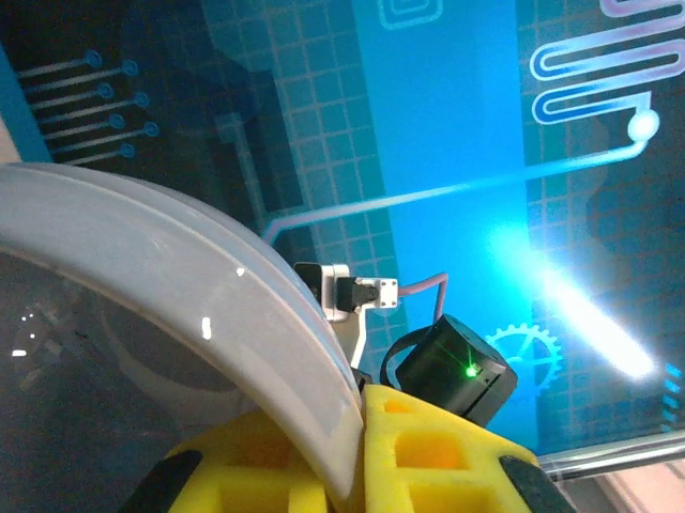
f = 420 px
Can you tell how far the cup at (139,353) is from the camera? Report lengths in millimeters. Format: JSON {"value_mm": 119}
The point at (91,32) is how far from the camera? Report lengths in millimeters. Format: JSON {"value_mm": 484}
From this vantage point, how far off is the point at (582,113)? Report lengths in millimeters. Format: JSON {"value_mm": 533}
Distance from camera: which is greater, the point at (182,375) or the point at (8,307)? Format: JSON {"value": "point at (182,375)"}
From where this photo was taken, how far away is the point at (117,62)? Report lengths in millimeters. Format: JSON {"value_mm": 496}
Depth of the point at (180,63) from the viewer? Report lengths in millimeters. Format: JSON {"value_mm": 499}
